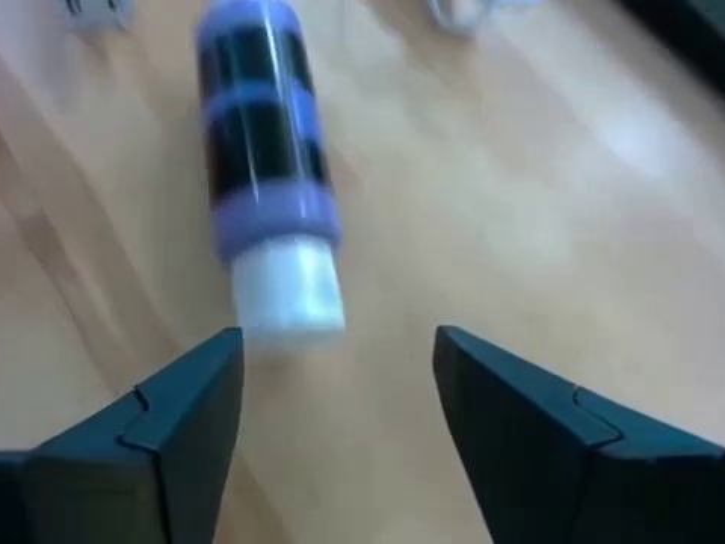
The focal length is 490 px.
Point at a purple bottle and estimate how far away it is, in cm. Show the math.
Location: (260, 166)
Opposite edges: (209, 179), (326, 167)
Apparent size = sqrt((326 - 209)^2 + (179 - 167)^2) = 118 px
Real size ≈ 3.0 cm
Depth = focal length * real size / apparent size = 490 * 3.0 / 118 = 12.5 cm
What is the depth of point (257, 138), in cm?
12.1
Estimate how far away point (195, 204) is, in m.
0.149
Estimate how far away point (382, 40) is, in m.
0.180
